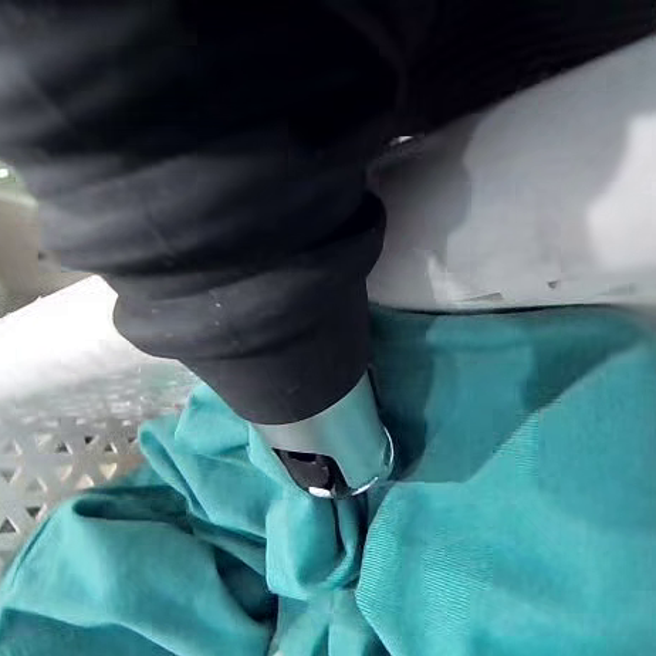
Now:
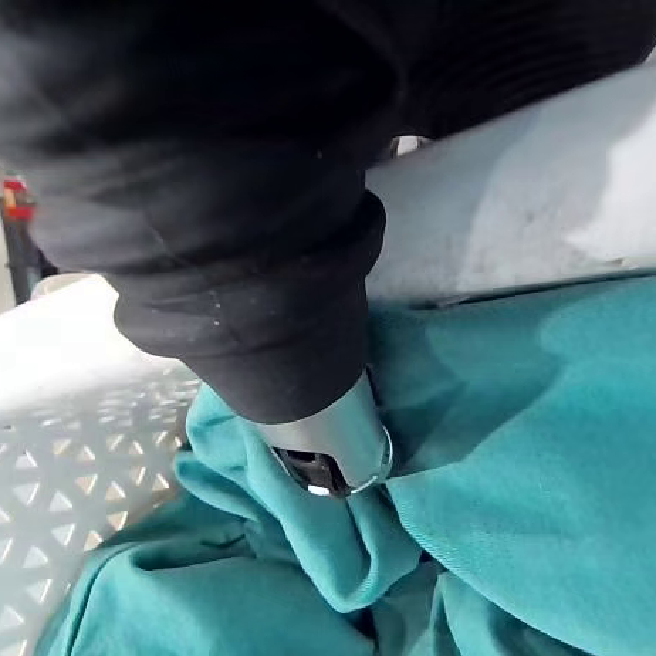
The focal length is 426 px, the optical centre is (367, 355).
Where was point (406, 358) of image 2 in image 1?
moved
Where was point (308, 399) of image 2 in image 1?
on the gripper
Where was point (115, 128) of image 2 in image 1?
on the gripper
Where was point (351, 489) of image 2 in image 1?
on the gripper
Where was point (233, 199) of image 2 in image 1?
on the gripper
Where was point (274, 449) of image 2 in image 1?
on the gripper
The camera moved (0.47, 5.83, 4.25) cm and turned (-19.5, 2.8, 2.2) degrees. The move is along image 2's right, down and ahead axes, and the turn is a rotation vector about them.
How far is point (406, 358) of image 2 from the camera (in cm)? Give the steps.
Same point in image 1: it moved, so can't triangulate
Depth by eye ≈ 8.4 cm
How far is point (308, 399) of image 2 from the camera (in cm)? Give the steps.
Same point in image 1: it moves with the camera, so can't triangulate
Depth by eye ≈ 6.7 cm
